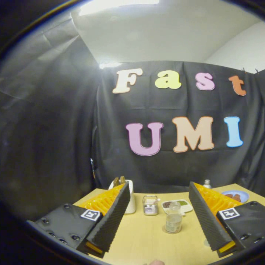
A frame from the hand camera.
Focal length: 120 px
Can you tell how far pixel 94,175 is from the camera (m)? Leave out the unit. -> 0.994
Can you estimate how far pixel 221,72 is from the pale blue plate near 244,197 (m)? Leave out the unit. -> 1.434
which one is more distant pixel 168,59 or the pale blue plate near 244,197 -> pixel 168,59
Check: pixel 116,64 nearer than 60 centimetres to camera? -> nope
